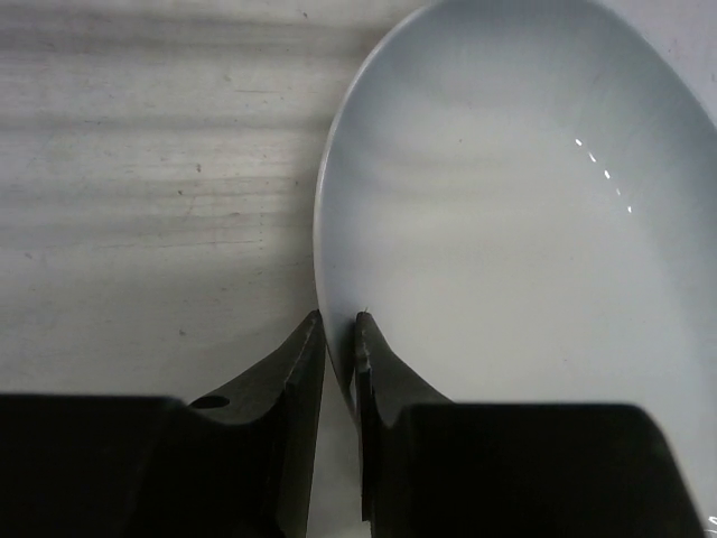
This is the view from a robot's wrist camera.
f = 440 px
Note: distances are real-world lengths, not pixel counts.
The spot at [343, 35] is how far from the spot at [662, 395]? Looks like 21.5 cm.
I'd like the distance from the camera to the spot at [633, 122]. Somewhere near 19.1 cm.
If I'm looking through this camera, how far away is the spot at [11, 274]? 14.0 cm from the camera.
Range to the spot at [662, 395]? About 20.6 cm.
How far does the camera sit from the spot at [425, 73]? I'd say 16.7 cm.
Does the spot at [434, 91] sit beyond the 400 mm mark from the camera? no
